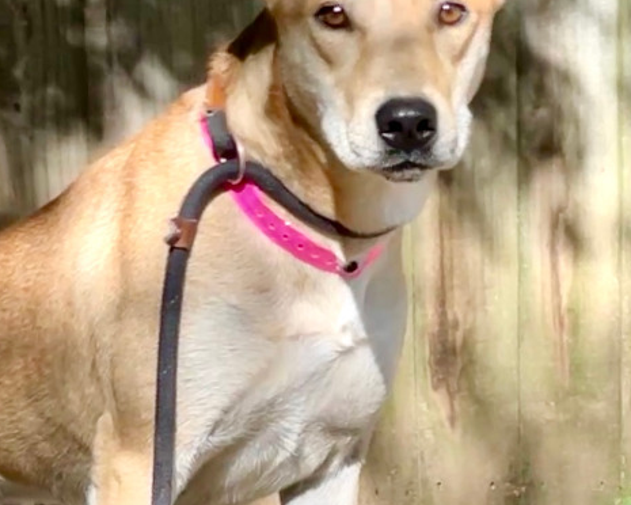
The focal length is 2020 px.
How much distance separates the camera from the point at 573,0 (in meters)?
6.39

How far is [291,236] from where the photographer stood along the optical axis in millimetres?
3950

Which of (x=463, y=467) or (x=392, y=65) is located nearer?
(x=392, y=65)

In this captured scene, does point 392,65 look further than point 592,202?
No

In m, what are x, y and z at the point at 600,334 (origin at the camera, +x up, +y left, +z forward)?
(-0.26, -0.91, 6.50)

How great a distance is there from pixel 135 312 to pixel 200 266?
16cm

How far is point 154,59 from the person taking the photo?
243 inches

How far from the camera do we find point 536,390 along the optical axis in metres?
6.49

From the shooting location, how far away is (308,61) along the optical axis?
154 inches

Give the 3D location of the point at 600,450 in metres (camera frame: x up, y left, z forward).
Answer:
(-0.64, -0.92, 6.54)

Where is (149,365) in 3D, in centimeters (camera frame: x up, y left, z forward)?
(-22, 32, 385)

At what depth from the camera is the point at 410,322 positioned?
6.37 meters

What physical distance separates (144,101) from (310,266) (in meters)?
2.35

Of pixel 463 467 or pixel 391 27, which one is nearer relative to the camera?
pixel 391 27

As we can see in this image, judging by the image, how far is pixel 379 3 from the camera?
12.7ft

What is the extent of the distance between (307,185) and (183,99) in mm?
405

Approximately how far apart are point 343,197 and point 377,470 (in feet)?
8.42

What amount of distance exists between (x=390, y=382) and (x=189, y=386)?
0.45 meters

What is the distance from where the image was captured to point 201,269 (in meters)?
3.90

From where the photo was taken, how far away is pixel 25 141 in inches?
241

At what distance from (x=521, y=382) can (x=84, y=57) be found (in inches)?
68.0
